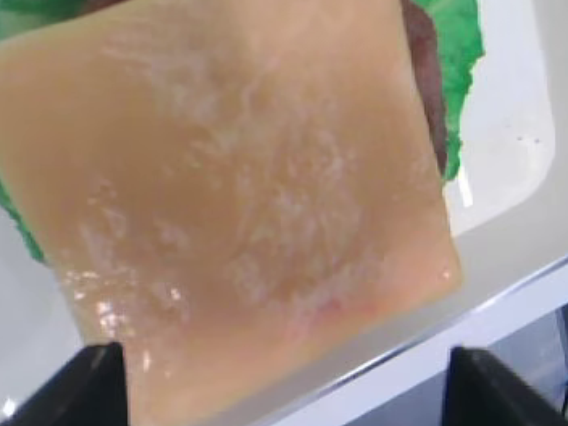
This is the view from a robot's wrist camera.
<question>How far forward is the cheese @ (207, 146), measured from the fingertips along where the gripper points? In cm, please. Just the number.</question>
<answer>4.2</answer>
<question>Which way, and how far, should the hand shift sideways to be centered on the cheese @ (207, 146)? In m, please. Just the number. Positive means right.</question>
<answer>-0.015</answer>
